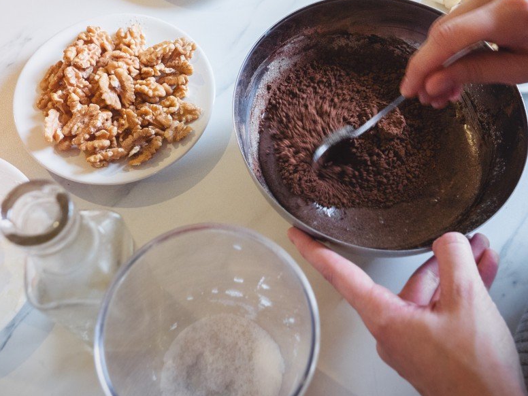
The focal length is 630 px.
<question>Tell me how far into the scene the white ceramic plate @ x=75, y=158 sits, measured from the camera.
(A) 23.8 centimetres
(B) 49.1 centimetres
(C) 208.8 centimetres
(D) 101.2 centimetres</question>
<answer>B</answer>
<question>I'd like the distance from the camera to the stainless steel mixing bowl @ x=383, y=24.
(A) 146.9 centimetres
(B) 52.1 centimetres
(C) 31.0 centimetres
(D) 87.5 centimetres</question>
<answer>B</answer>
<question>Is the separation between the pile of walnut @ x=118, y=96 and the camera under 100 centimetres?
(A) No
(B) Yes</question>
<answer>B</answer>
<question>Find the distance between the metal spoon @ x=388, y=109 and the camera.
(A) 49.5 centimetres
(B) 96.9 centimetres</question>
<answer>A</answer>
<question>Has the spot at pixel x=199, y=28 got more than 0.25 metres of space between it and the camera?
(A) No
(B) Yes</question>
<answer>B</answer>
